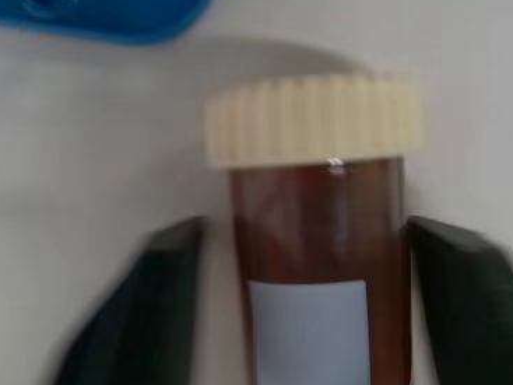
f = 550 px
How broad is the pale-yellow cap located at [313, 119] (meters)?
0.013 m.
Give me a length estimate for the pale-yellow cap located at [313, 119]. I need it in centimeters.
3.5 cm.
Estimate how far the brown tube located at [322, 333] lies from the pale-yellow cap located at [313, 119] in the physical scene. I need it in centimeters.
3.3 cm.
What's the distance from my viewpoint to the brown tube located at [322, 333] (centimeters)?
8.5 cm.
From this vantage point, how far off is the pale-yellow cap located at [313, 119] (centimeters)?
8.1 cm.
